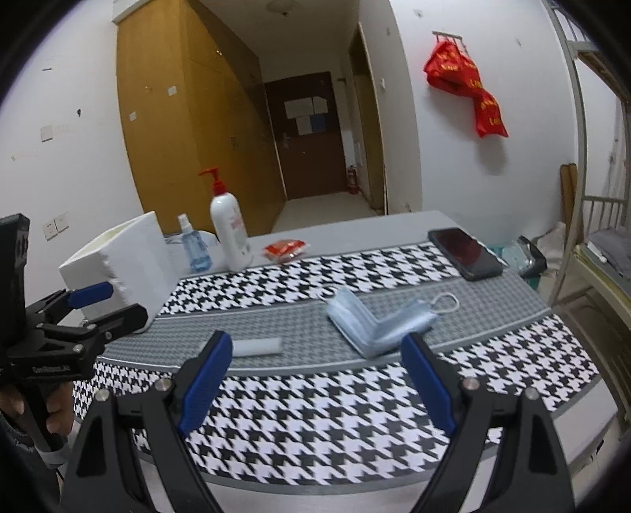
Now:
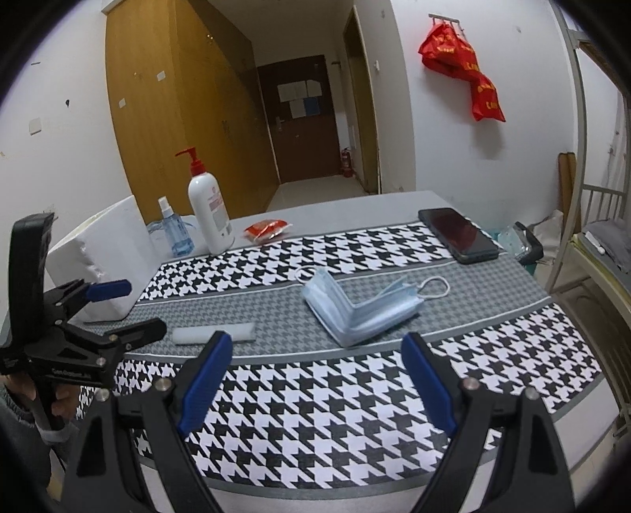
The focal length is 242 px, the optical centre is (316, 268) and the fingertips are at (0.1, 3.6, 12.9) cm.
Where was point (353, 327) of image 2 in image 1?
[376, 340]
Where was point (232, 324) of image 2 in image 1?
[259, 339]
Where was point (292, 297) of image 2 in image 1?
[316, 314]
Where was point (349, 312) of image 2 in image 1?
[373, 326]
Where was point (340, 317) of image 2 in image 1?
[364, 331]
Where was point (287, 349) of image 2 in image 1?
[314, 360]
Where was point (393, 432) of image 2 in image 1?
[413, 430]
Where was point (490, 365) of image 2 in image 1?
[496, 370]
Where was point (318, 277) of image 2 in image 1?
[341, 295]
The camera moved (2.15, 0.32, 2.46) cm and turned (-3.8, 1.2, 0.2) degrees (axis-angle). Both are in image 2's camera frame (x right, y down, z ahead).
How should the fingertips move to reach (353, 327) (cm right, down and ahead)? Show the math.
Same point in image 1: (376, 340)
Lens distortion: too large to triangulate
Depth by eye ≈ 20.2 cm
Right of the camera ≈ 3.2 cm
Down from the camera ≈ 5.1 cm
From the fingertips = (right, down, depth) - fingertips = (3.2, 5.1, 20.2) - (0.1, 3.6, 12.9) = (3.1, 1.5, 7.3) cm
Would closing now pinch that exact spot? no
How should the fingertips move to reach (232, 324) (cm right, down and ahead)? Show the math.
Same point in image 1: (259, 339)
Lens distortion: too large to triangulate
Depth by eye ≈ 25.1 cm
Right of the camera ≈ -9.2 cm
Down from the camera ≈ 6.2 cm
From the fingertips = (right, down, depth) - fingertips = (-9.2, 6.2, 25.1) - (0.1, 3.6, 12.9) = (-9.3, 2.6, 12.2) cm
Would closing now pinch that exact spot? no
